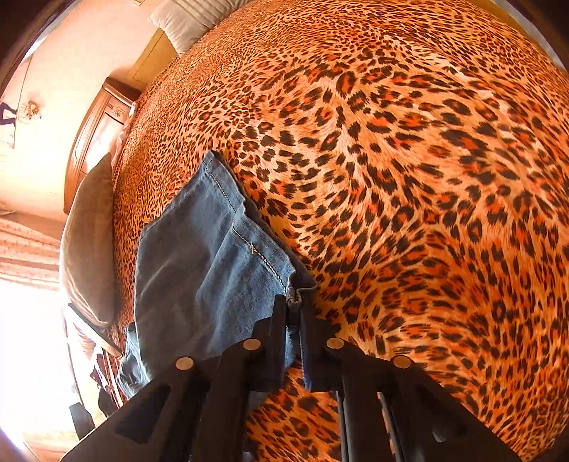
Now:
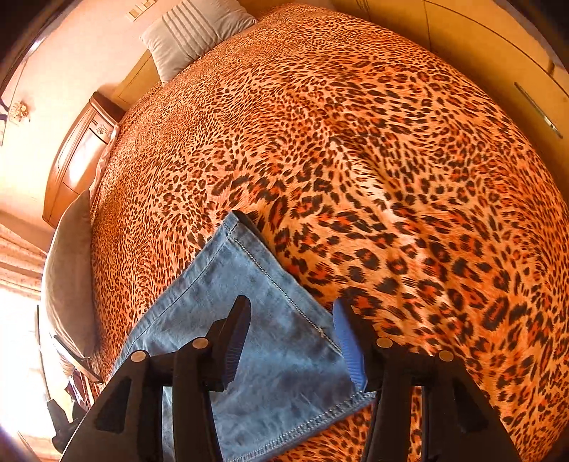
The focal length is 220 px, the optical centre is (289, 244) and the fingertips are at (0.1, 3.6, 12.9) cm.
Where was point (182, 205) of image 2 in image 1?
[224, 113]
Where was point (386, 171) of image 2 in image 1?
[444, 51]
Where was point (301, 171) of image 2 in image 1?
[361, 53]
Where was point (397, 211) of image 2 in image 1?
[468, 73]
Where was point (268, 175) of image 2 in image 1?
[326, 61]
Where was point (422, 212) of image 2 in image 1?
[488, 77]
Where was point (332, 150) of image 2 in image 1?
[387, 40]
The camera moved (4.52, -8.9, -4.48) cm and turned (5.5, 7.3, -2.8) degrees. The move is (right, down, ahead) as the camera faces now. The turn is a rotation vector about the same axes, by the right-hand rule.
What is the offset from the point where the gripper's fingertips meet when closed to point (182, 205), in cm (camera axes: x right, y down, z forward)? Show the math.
Same point in image 1: (224, 113)
Lens distortion: too large to triangulate
Estimated depth ≈ 27.6 cm
Right of the camera ≈ -14.8 cm
Down from the camera ≈ -5.4 cm
Offset = (right, down, depth) − fingertips = (-14.8, -5.4, 27.6) − (0.1, 3.6, 12.9) = (-14.9, -9.0, 14.7) cm
Between the fingers? no
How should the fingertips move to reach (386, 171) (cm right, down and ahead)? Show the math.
Same point in image 1: (444, 51)
Lens distortion: too large to triangulate
Estimated depth ≈ 17.3 cm
Right of the camera ≈ 8.6 cm
Down from the camera ≈ -6.4 cm
Offset = (right, down, depth) − fingertips = (8.6, -6.4, 17.3) − (0.1, 3.6, 12.9) = (8.5, -10.0, 4.4) cm
Between the fingers? no
